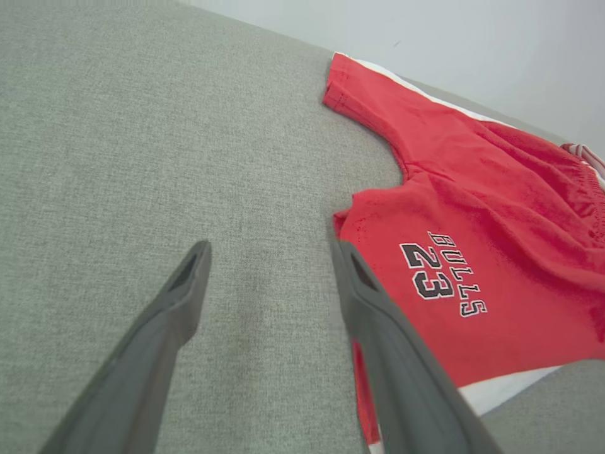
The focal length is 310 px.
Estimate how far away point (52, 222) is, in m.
0.141
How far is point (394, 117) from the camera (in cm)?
27.7
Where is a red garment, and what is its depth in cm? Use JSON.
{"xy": [513, 278], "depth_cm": 21.5}
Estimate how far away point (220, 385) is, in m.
0.134
